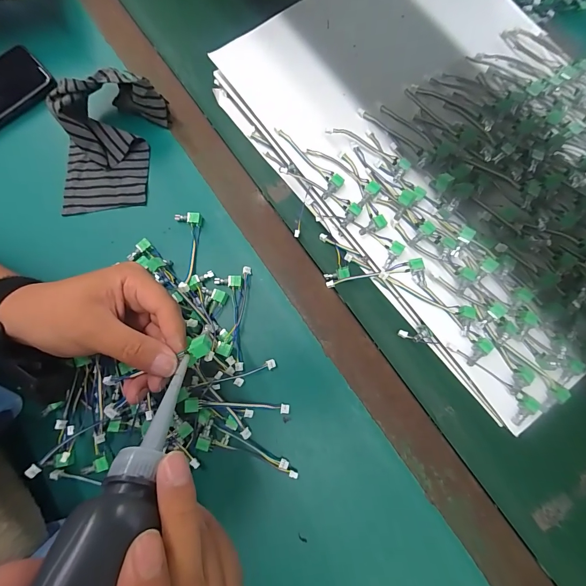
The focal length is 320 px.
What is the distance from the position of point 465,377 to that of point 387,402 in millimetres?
85

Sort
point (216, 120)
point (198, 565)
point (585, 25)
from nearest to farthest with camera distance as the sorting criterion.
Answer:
point (198, 565) → point (216, 120) → point (585, 25)

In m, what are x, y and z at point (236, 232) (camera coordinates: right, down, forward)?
(-0.062, -0.067, 0.356)

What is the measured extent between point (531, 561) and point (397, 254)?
28.9cm

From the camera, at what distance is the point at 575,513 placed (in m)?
0.300

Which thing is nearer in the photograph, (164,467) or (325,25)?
(164,467)

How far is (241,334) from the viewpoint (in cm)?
33.1

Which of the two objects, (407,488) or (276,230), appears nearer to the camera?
(407,488)

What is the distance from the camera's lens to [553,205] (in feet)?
1.071

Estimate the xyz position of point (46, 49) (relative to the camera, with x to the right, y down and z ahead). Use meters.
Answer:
(-0.318, -0.315, 0.419)

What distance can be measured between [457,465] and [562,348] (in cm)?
14.4

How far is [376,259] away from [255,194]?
0.155m

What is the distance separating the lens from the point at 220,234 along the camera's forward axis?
1.165ft

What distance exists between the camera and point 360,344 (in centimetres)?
32.6

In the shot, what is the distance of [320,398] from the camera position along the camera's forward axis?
12.27 inches

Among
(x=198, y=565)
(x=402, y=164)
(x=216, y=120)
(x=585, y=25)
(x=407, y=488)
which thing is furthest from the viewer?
(x=585, y=25)

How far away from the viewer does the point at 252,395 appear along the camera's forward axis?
31.1cm

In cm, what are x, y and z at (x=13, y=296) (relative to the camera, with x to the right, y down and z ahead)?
(-20.7, 0.3, 24.0)

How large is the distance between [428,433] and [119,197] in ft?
1.328

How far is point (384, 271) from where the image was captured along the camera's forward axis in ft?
1.053

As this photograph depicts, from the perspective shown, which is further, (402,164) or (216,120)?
(216,120)

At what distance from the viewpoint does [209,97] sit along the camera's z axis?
41.6 centimetres

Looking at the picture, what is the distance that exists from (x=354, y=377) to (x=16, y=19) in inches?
23.21
